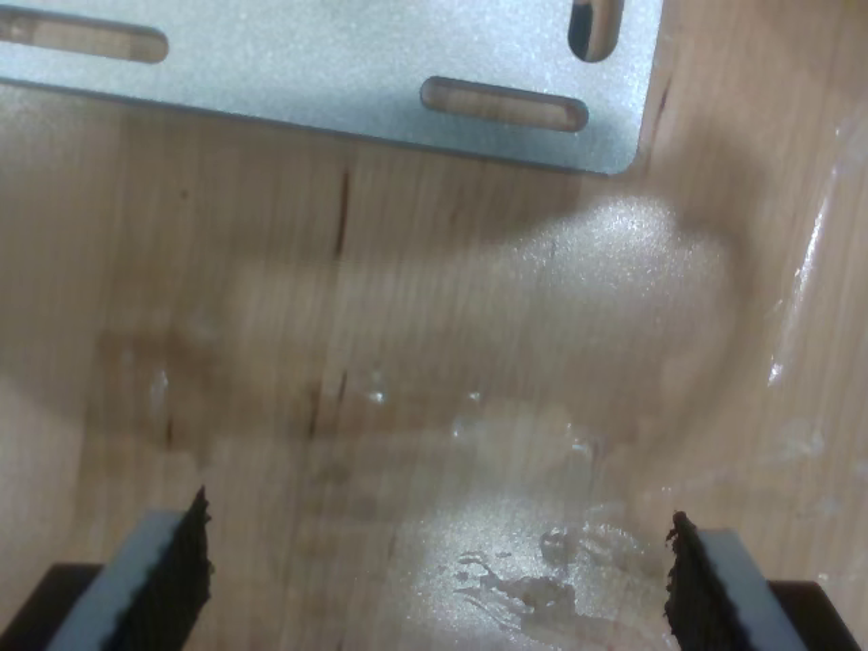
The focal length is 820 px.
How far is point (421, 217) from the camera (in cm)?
16.1
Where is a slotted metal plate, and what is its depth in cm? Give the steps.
Pixel: (339, 67)
Opposite edges: (57, 86), (647, 86)
Apparent size = 647 − 57 = 590 px
Real size ≈ 10.7 cm
Distance = focal length × real size / apparent size = 820 × 10.7 / 590 = 14.9 cm
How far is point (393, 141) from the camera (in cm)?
15.5
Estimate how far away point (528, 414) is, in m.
0.169
